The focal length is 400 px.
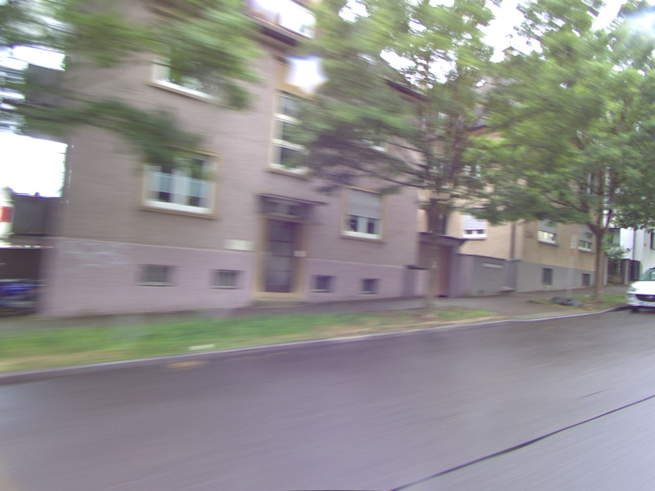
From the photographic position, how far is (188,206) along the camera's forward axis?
35.6 ft

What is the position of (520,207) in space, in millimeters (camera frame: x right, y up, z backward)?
(5659, 1076, -11734)

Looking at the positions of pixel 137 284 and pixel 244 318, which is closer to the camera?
pixel 244 318

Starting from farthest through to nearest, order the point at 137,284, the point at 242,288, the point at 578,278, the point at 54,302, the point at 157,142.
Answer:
the point at 578,278
the point at 242,288
the point at 137,284
the point at 54,302
the point at 157,142

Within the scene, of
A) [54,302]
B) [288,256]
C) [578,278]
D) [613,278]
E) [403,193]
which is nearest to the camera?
[54,302]

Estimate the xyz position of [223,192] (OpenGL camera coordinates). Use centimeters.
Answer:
(-288, 142, -1126)

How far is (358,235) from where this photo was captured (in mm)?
13816

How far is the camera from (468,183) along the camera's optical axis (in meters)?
13.2

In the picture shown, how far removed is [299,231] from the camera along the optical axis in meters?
12.6

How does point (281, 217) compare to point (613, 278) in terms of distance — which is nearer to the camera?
point (281, 217)

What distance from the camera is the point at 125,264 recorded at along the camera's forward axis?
32.6 ft

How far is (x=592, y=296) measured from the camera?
50.5 feet

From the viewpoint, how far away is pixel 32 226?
994 cm

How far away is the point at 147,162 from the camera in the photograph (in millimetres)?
8405

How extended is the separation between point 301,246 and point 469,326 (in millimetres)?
5492

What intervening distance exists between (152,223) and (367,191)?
7.10m

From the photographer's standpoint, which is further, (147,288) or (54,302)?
(147,288)

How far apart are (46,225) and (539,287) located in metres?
19.4

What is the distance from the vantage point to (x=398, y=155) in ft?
29.9

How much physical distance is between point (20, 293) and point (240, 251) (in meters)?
5.12

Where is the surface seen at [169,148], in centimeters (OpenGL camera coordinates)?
(-322, 190, -830)

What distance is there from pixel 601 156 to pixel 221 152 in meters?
11.3

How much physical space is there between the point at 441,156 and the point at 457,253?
8.16 metres
